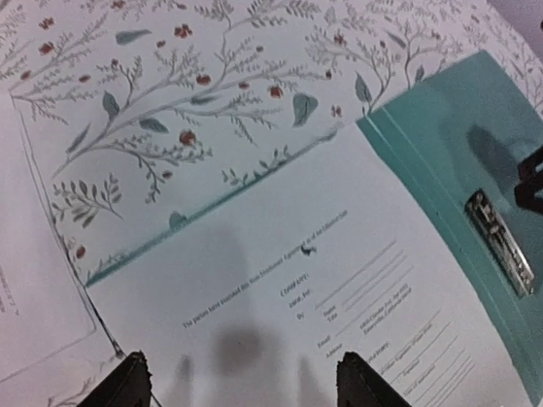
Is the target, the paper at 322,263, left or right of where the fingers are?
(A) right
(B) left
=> A
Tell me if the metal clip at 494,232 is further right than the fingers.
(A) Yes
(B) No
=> A
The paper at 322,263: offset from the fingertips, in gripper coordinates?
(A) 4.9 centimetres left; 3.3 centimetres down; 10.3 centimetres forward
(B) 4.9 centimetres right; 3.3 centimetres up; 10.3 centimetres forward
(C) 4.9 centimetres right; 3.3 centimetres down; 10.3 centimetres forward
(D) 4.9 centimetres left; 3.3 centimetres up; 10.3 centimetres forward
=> C
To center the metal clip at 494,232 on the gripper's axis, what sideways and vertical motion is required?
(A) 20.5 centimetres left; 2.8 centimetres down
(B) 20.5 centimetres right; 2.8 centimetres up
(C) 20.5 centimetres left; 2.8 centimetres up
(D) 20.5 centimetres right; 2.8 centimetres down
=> D
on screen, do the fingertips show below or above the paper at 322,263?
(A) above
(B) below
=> B
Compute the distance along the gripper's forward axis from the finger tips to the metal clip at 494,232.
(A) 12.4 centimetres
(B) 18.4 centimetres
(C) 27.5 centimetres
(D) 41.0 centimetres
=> A
